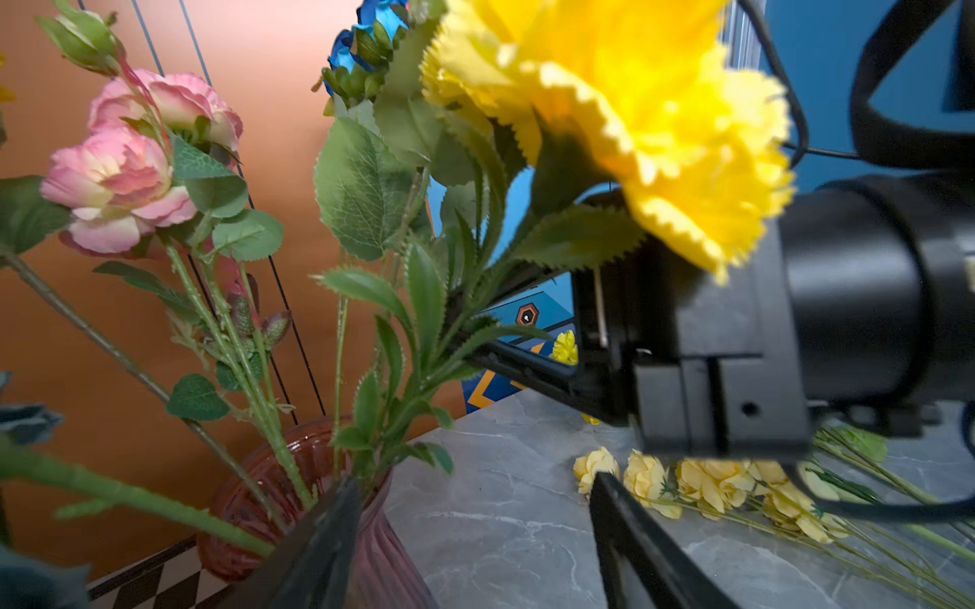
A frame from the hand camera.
Is this statement true or false: the yellow carnation seen at (604,460) is not to the left of the vase seen at (384,578)? Return JSON.
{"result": "true"}
Sweeping across the image from its left edge, which of the yellow carnation seen at (604,460) or the vase seen at (384,578) would the gripper draw level with first? Return JSON.
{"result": "the vase"}
For an observer way out past the vase seen at (384,578) and the yellow carnation seen at (604,460), facing the camera, which would be the background object, the yellow carnation seen at (604,460) or the vase seen at (384,578)? Return JSON.
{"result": "the vase"}
Moving straight from the camera at a steady speed, which of the vase seen at (384,578) or the yellow carnation seen at (604,460) would be reached later? Return JSON.
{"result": "the yellow carnation"}
